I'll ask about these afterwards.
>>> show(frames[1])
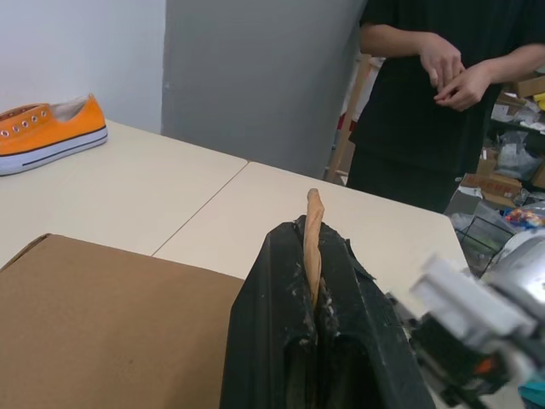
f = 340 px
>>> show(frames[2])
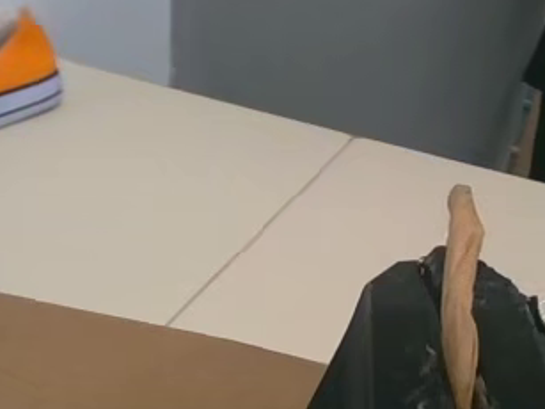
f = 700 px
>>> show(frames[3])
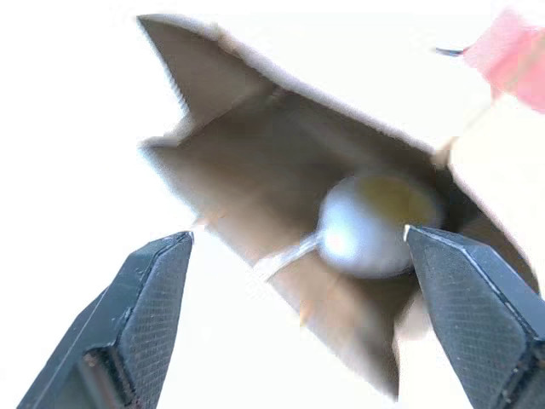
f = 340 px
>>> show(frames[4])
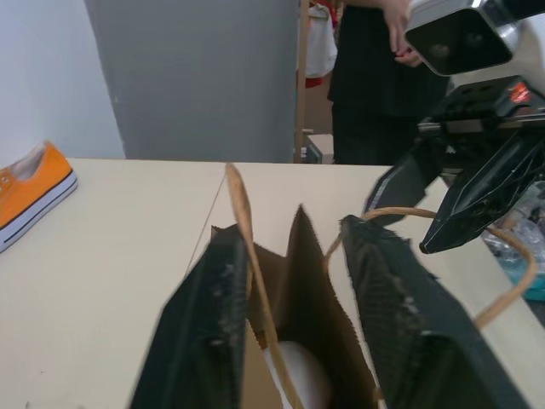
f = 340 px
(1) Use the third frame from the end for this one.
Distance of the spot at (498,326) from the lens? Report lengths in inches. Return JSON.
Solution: {"value_in": 2.7}
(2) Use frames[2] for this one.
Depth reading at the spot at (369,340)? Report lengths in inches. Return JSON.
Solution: {"value_in": 2.7}
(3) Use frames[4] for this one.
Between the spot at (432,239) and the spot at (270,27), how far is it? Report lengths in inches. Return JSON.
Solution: {"value_in": 33.6}
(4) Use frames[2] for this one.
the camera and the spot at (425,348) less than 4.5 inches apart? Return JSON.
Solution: {"value": true}
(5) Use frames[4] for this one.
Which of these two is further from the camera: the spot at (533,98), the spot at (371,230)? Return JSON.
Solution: {"value": "spot at (533,98)"}
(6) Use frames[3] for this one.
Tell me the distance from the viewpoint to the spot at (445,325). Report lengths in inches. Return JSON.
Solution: {"value_in": 3.2}
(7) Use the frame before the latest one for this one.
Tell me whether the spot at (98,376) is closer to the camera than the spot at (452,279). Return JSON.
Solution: {"value": true}
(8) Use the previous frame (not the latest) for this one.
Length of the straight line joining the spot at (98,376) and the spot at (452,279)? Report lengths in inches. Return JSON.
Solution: {"value_in": 3.0}
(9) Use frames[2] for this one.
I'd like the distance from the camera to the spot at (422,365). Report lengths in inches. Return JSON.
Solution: {"value_in": 2.5}
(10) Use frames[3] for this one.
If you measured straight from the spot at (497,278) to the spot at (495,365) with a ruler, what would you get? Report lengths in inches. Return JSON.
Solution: {"value_in": 0.6}
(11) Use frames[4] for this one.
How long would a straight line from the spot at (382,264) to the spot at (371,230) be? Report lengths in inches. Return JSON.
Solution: {"value_in": 0.7}
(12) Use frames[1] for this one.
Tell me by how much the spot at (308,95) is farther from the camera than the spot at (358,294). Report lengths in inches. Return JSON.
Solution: {"value_in": 34.0}
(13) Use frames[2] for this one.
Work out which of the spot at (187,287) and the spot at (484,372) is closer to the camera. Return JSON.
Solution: {"value": "spot at (484,372)"}
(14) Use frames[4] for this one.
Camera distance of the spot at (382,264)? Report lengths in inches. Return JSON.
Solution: {"value_in": 2.9}
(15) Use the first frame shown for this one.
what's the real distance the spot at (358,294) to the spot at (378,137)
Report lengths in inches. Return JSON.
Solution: {"value_in": 34.8}
